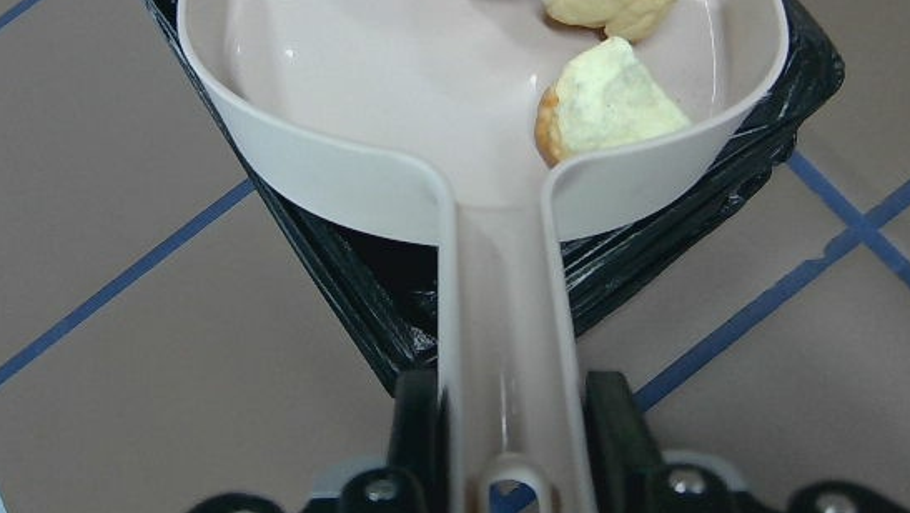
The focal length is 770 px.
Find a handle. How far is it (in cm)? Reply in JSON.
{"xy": [506, 337], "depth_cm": 16.3}
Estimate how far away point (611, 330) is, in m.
0.407
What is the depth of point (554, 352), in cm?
15.6
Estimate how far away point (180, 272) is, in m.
0.470
